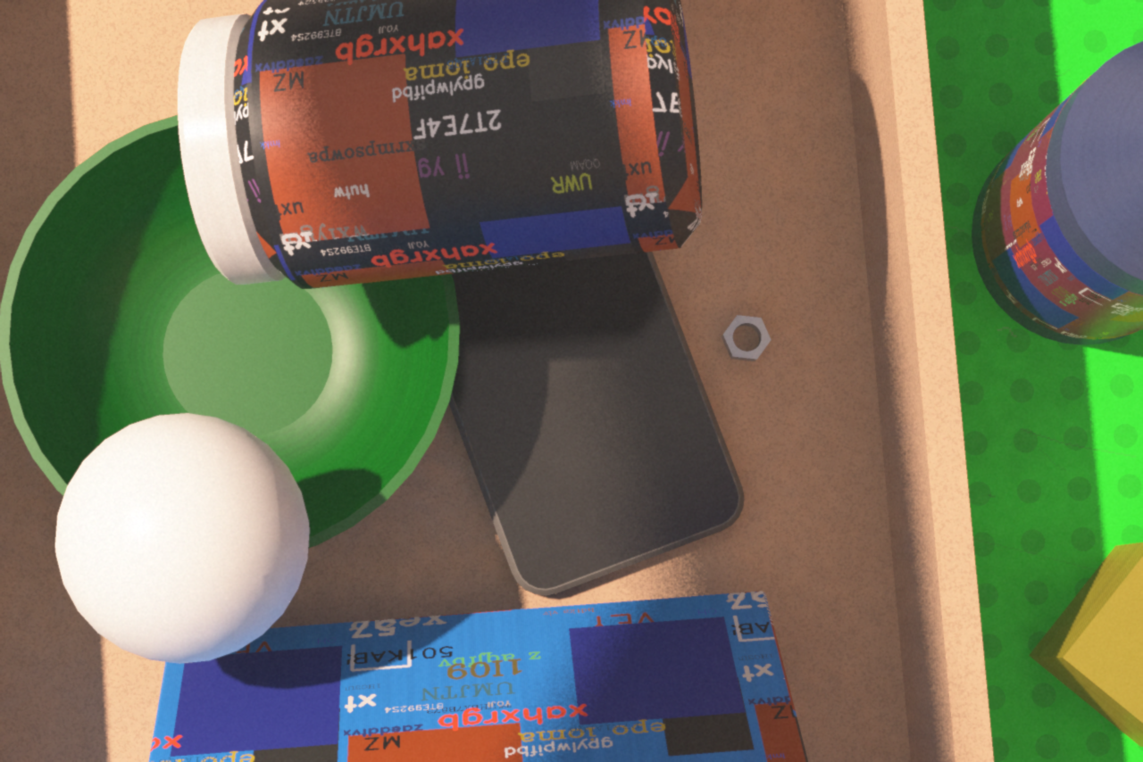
Between the nut at pixel (x=750, y=323) and the ball at pixel (x=182, y=538), the lens is nearest to the ball.
In camera coordinates, the jar at pixel (x=437, y=136) has a depth of 57.1 cm.
From the camera's viewpoint, the closer of the spot at (x=488, y=67) and the spot at (x=189, y=406) is the spot at (x=488, y=67).
The estimated depth of the spot at (x=382, y=343) from the camera is 68.7 cm.
The scene depth at the spot at (x=856, y=285) is 70.3 cm.
In this image, the depth of the spot at (x=955, y=680) is roughly 62.0 cm.
Along the camera's viewing axis, the spot at (x=609, y=264) is 69.4 cm out.
